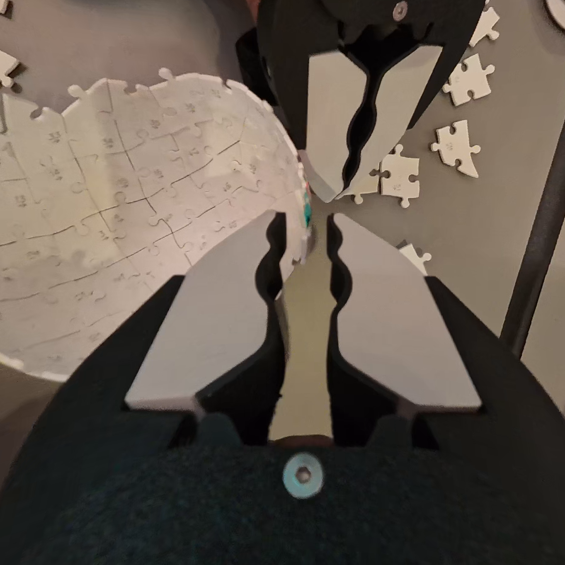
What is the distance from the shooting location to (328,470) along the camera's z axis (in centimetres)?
5.3

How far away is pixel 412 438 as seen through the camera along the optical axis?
6.5 cm

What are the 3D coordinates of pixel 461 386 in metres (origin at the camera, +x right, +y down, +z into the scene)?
(0.036, 0.020, 0.066)

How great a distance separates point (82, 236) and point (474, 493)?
17.9 centimetres

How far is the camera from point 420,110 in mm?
147

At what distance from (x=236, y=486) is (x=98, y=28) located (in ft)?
0.784

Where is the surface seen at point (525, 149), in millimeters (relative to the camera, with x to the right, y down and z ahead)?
(178, -98, 220)

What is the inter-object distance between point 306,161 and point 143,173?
0.284 feet

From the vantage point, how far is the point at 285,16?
3.78 inches

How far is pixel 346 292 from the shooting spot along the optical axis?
0.296ft

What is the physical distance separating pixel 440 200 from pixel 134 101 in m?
0.194

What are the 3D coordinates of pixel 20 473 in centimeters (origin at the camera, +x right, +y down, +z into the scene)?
(-4.0, 2.9, 6.0)

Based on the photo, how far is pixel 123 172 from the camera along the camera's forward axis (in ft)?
0.562

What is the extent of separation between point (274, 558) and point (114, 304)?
0.483 ft

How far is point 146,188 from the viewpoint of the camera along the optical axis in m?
0.181

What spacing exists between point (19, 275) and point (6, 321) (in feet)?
0.071

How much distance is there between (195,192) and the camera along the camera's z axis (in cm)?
18.7

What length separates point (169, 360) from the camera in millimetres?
74
